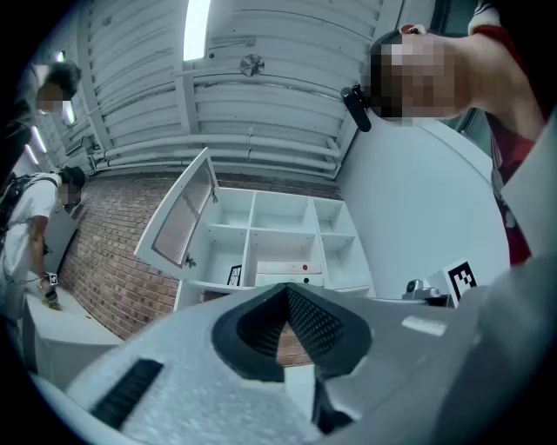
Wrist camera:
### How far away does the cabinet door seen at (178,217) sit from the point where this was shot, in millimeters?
It's roughly 481mm from the lens.

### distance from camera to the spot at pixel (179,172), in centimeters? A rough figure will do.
Looks like 141cm.

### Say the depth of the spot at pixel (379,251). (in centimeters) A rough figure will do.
Roughly 90cm.

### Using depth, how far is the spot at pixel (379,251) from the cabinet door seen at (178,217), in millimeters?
About 1330mm, straight-line.

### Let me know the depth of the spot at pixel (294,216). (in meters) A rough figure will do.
Roughly 1.12m from the viewpoint.

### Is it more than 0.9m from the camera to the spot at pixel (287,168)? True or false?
True

